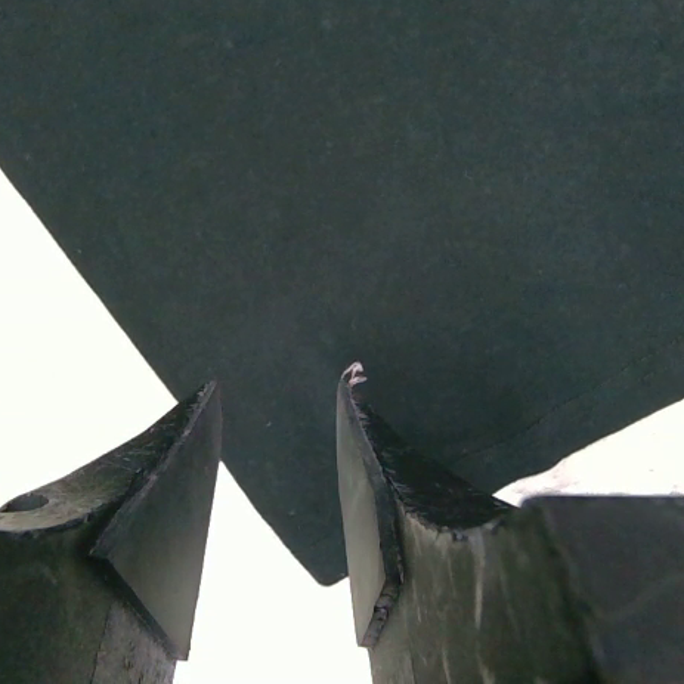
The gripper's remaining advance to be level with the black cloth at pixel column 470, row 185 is 74 mm.
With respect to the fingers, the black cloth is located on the right.
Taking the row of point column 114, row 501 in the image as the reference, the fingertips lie above it.
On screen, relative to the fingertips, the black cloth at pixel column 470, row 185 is higher.
